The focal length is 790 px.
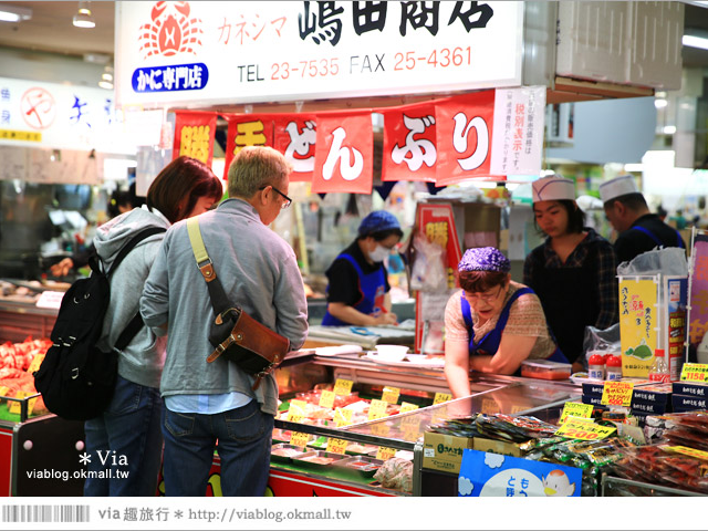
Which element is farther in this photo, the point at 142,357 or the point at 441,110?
the point at 441,110

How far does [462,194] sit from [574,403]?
8.92 feet

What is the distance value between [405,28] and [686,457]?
8.59 ft

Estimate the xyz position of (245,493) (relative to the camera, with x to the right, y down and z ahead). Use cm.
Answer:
(-41, 87, 302)

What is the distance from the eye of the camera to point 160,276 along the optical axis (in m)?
3.05

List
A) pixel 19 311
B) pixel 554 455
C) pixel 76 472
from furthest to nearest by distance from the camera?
pixel 19 311 > pixel 76 472 > pixel 554 455

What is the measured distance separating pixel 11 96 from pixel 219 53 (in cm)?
418

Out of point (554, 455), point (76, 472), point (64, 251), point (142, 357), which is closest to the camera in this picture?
point (554, 455)

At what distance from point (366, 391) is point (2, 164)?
6349 mm

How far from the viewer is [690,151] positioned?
33.7ft

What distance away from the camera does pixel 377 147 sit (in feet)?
21.1

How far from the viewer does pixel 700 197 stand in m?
12.8

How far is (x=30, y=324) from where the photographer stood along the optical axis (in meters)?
5.87

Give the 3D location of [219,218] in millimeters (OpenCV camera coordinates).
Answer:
(-507, -177, 2996)

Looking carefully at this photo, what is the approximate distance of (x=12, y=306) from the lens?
5.95m

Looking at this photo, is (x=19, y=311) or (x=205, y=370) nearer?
(x=205, y=370)

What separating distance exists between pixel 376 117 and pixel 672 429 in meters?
5.80

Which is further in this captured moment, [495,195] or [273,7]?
[495,195]

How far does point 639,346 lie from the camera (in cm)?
360

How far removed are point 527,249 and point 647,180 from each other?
723 centimetres

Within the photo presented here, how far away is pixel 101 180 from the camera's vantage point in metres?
9.38

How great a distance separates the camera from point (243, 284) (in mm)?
2943

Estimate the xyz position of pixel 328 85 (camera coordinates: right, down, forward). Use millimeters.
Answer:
(-145, -1006, 4445)
